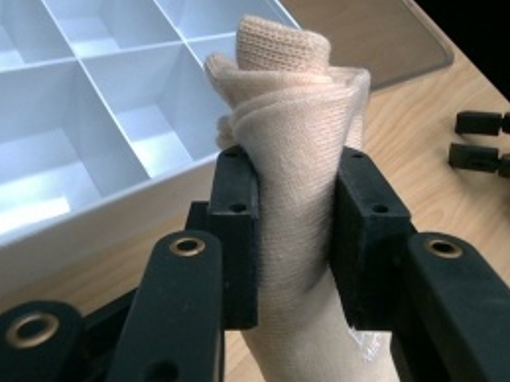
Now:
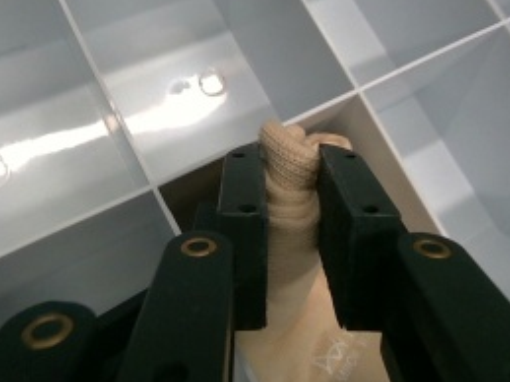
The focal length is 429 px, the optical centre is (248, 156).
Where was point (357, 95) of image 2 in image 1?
[77, 61]
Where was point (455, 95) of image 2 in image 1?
[174, 96]
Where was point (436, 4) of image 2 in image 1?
[155, 38]
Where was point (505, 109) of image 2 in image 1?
[195, 97]
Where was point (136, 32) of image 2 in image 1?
out of view
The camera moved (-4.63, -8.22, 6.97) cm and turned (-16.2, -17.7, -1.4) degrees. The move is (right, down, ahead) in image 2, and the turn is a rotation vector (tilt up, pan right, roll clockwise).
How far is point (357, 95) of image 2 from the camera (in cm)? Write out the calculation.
Same point in image 1: (77, 61)
Lens distortion: small
Without the rotation = (77, 61) rotated by (16.2, 17.7, 1.4) degrees = (212, -70)
Shift in y = -70 - 95 = -165 px
Pixels from centre = -70 - 156 = -226 px
Depth = (focal length · move down - pixels from centre · move ahead) / shift = (429 · (-8.22) - (-226) · 6.97) / (-165) = (-3526.38 - (-1575.22)) / (-165) = -1951.16 / (-165) = 11.8 cm
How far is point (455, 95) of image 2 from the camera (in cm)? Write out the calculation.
Same point in image 1: (174, 96)
Lens distortion: small
Without the rotation = (174, 96) rotated by (16.2, 17.7, 1.4) degrees = (311, -37)
Shift in x = 311 - 455 = -144 px
Pixels from centre = 311 - 248 = 63 px
Depth = (focal length · move right - pixels from centre · move ahead) / shift = (429 · (-4.63) - 63 · 6.97) / (-144) = (-1986.27 - 439.11) / (-144) = -2425.38 / (-144) = 16.8 cm
